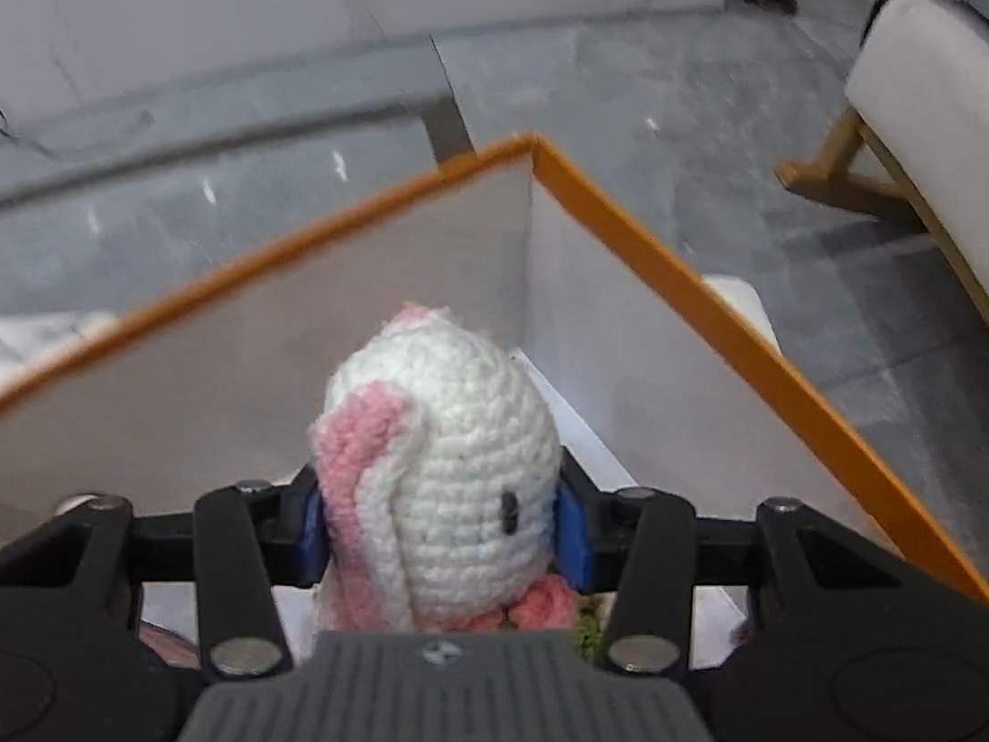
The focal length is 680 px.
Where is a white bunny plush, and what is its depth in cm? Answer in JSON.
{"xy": [436, 442], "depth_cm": 10.5}
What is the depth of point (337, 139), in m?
1.008
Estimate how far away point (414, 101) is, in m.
1.060
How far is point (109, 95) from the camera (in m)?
1.106
